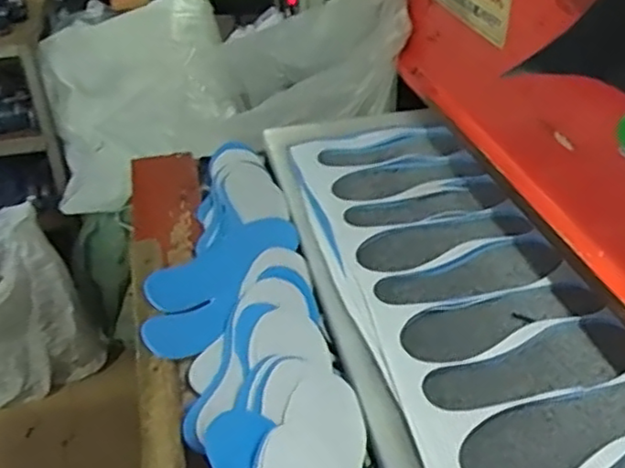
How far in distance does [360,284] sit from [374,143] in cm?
36.2

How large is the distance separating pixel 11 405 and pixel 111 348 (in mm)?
304

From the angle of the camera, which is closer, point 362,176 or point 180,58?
point 362,176

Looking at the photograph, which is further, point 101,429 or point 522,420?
point 101,429

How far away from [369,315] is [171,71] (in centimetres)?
99.3

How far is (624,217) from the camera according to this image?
802 millimetres

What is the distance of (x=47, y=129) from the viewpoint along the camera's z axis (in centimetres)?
166.6

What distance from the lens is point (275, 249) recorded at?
90.6cm

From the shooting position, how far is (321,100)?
48.93 inches

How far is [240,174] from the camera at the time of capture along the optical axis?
1.052 m

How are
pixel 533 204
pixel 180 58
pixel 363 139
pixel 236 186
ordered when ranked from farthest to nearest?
pixel 180 58, pixel 363 139, pixel 236 186, pixel 533 204

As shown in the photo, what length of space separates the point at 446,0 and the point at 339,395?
0.741 meters

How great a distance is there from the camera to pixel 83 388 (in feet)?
6.038

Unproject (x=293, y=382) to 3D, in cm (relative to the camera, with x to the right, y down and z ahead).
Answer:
(-2.1, 15.9, 69.5)

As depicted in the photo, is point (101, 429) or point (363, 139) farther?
point (101, 429)

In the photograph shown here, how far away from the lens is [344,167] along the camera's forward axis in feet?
3.418

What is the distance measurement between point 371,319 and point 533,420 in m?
0.204

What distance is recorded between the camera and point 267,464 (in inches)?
23.23

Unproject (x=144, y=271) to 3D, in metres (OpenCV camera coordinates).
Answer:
(-0.217, 0.049, 0.829)

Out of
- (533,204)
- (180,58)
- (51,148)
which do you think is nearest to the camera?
(533,204)

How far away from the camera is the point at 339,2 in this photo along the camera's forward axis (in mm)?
1271

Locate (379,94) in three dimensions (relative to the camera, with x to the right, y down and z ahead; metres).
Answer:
(0.126, -0.265, 1.237)

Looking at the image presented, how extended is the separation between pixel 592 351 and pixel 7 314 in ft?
4.676
